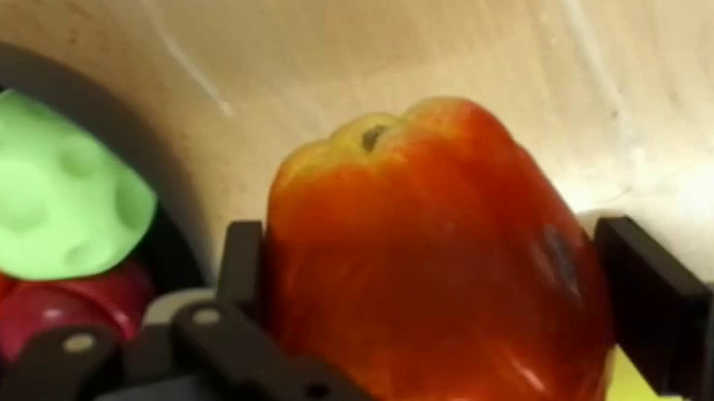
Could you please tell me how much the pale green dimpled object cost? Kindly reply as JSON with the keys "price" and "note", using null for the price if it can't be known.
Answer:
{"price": null, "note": "I'm sorry, but the price can't be told from the photo."}
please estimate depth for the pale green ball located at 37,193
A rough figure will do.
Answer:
Approximately 0.20 m
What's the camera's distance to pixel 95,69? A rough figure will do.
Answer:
Approximately 0.26 m
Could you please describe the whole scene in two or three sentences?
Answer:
A black gripper is around a shiny red-orange object that looks like a fruit or vegetable, with a yellowish top, above a light wood-like surface. At the left, a dark rounded container holds a pale green dimpled ball and a dark pinkish-red object. A bit of something yellow shows at the lower right.
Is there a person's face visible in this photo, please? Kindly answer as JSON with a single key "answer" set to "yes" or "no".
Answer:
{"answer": "no"}
